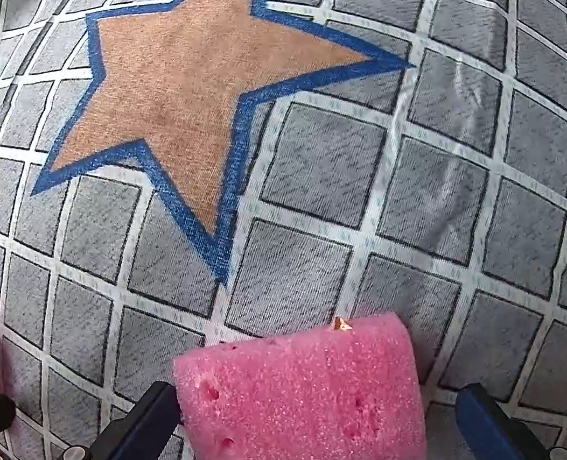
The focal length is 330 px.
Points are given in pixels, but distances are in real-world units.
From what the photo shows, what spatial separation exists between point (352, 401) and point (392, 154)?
0.251 ft

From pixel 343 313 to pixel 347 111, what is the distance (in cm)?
6.7

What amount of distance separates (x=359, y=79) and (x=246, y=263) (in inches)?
2.91

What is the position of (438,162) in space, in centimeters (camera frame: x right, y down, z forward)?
(5.0, -2.4, 10.0)

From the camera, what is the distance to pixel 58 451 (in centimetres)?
10.7

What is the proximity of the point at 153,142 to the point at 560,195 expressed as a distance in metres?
0.152

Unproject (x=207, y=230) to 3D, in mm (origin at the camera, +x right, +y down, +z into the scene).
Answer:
(-25, 0, 107)

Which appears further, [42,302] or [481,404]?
[42,302]

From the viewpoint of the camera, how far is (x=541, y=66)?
9.8cm

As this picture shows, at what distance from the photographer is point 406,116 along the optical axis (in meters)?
0.103

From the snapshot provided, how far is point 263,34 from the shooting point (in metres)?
0.113

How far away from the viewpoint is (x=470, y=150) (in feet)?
0.325

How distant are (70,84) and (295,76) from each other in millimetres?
106

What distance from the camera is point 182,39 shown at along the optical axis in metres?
0.117

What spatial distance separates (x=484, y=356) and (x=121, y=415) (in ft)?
0.451

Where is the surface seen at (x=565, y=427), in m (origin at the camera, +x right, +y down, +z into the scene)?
(0.118, 0.077, 0.082)

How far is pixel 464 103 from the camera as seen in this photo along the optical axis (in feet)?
0.331

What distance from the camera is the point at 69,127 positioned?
0.392ft

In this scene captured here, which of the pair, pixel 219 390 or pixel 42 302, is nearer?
pixel 219 390

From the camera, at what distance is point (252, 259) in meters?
0.105
